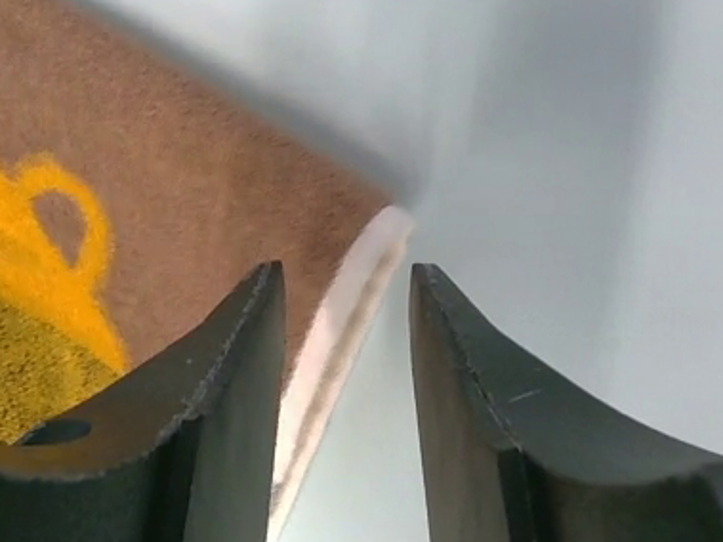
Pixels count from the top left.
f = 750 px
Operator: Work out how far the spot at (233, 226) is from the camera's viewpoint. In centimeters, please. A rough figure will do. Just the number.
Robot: 18
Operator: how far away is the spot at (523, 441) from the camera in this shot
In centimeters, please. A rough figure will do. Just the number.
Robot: 7
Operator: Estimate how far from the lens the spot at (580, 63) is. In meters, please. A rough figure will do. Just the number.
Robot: 0.17
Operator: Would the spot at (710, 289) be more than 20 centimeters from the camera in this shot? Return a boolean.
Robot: false
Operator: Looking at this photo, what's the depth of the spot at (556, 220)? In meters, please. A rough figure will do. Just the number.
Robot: 0.18
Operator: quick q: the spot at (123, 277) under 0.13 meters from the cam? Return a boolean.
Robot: false
